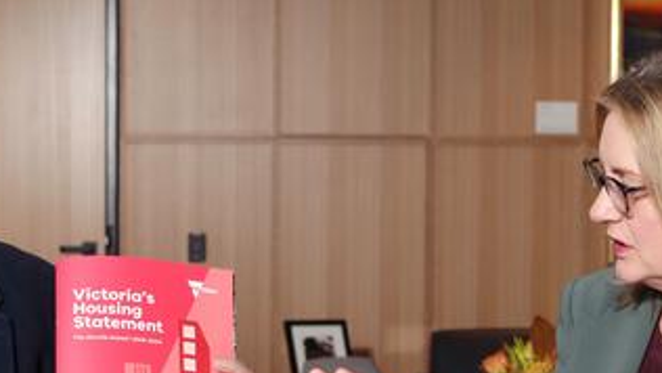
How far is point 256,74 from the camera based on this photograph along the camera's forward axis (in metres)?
7.01

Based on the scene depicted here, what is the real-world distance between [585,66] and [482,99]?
1.56ft

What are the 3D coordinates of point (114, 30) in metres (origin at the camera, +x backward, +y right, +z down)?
(-6.95, -0.94, -0.67)

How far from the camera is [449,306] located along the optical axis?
23.2ft

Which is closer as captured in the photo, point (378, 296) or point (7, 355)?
point (7, 355)

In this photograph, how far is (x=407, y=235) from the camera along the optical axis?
707 cm

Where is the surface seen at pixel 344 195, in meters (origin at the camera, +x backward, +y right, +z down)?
(-7.06, 0.06, 0.04)

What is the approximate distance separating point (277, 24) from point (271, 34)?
5 centimetres

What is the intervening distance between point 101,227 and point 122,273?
16.2 ft

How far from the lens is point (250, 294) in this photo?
7.04 meters

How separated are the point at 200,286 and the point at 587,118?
16.7 feet

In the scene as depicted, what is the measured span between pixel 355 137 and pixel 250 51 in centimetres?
59

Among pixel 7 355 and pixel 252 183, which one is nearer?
pixel 7 355

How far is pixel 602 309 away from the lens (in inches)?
104

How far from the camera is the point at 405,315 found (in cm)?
707

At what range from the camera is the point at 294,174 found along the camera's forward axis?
7048mm

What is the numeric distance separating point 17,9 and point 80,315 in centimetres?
503

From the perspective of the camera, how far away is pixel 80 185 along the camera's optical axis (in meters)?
7.00

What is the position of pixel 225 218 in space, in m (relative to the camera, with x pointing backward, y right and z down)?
(-7.03, -0.46, 0.14)

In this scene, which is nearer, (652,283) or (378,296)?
(652,283)

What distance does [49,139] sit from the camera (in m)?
7.00
